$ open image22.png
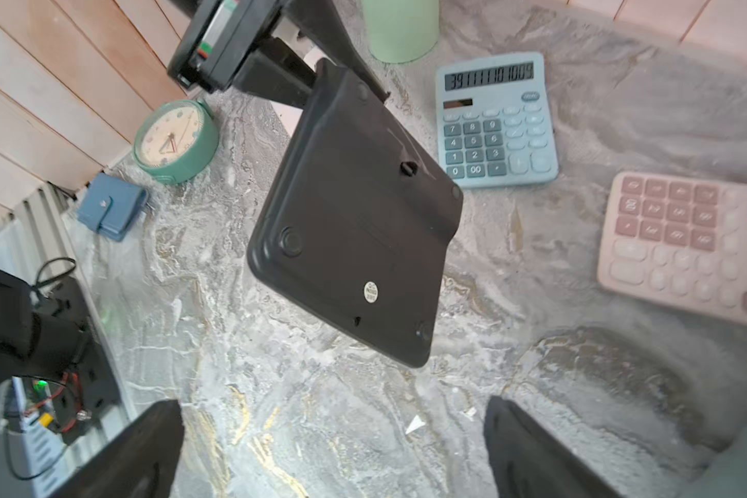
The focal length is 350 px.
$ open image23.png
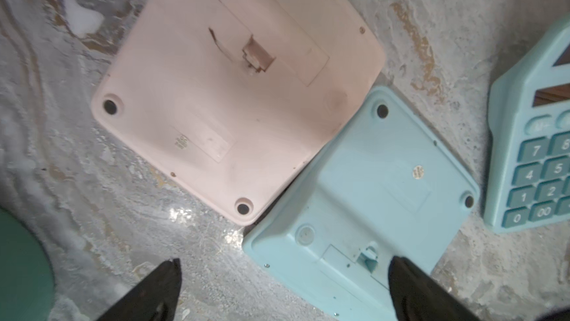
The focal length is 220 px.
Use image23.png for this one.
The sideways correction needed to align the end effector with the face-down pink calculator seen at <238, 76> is 2.2 cm left.
